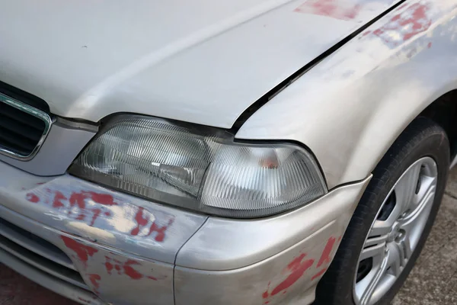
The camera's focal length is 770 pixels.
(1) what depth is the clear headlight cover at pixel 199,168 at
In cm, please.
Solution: The depth is 157.1 cm.
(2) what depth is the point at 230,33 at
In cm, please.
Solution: The depth is 171.3 cm.
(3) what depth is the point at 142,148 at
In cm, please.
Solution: The depth is 159.8 cm.
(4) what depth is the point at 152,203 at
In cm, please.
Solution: The depth is 156.1 cm.
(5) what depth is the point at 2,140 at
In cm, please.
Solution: The depth is 172.1 cm.
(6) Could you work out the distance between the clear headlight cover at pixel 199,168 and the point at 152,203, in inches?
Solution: 4.7 in or so.
